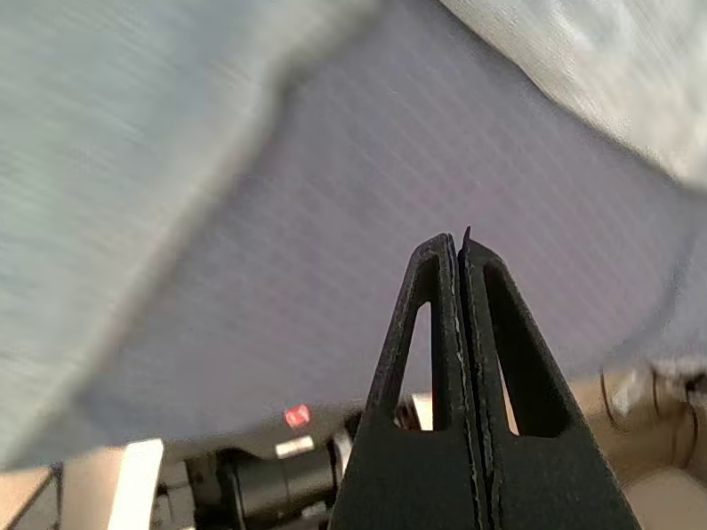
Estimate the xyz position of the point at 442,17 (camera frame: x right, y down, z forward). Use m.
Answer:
(0.030, -0.082, 0.191)

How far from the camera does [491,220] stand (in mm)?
231

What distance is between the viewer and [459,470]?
2.97 inches

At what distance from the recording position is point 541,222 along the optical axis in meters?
0.243

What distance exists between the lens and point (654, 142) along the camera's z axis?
0.803 ft

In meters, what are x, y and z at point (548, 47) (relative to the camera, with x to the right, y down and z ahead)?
(0.070, -0.078, 0.203)

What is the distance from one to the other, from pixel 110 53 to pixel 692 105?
0.233 metres

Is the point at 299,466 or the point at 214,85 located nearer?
the point at 214,85

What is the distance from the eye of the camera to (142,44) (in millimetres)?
162

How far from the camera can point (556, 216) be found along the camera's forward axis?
0.245 meters

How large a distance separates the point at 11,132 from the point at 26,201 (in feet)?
0.061

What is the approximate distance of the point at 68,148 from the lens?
0.537 feet

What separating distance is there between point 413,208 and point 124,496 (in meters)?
0.497

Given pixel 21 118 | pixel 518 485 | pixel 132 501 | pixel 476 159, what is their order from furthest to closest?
pixel 132 501 > pixel 476 159 > pixel 21 118 > pixel 518 485

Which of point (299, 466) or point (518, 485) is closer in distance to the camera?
point (518, 485)

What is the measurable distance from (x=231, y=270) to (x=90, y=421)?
0.247 ft

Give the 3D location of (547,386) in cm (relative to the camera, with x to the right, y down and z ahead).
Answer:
(3.1, 2.0, 9.0)

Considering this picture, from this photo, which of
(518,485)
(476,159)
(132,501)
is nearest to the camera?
(518,485)

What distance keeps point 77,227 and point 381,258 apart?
0.101 m

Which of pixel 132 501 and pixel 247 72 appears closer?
pixel 247 72

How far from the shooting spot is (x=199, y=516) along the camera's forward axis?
69.4 centimetres

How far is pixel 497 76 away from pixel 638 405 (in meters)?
1.189

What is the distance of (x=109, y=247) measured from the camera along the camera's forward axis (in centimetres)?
17.9
